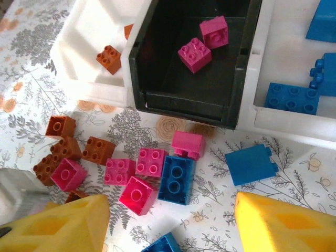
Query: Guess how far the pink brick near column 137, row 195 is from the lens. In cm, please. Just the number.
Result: 23
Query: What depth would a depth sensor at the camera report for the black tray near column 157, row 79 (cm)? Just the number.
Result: 27
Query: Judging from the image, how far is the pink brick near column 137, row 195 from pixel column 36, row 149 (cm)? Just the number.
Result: 20
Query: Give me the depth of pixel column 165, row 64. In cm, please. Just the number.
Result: 28
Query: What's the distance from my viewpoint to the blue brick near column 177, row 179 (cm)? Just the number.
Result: 23
